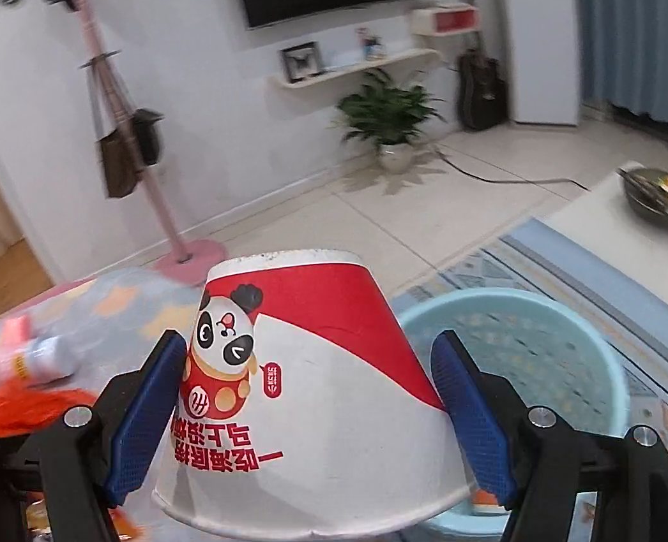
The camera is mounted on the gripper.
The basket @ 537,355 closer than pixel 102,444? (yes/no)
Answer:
No.
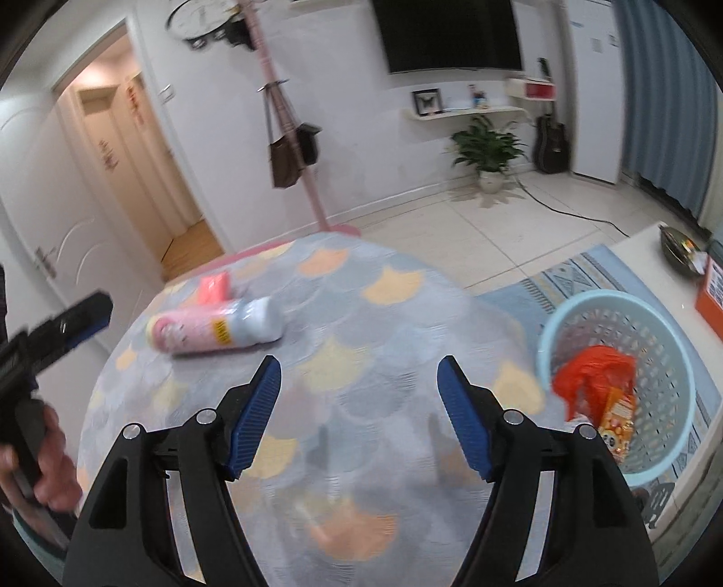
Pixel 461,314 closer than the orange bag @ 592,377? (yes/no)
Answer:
Yes.
